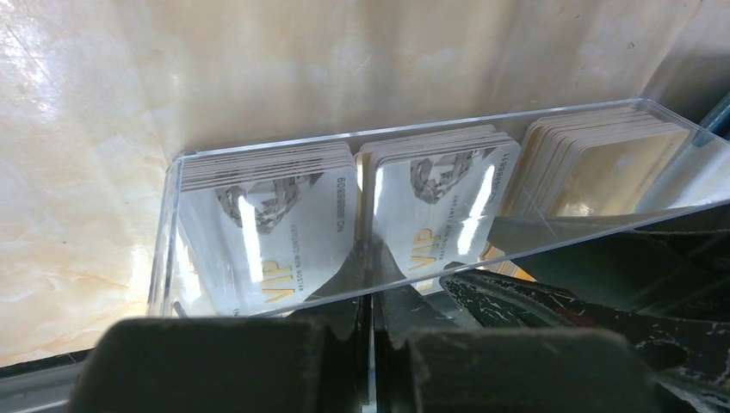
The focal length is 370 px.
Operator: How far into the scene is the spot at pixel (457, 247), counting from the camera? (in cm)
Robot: 16.2
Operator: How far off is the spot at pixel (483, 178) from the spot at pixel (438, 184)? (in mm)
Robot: 19
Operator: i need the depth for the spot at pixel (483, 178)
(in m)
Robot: 0.138
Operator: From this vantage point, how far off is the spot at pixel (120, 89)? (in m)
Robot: 0.095
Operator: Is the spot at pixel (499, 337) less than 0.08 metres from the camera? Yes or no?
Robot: Yes.
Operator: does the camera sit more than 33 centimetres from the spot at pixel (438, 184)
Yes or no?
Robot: No.
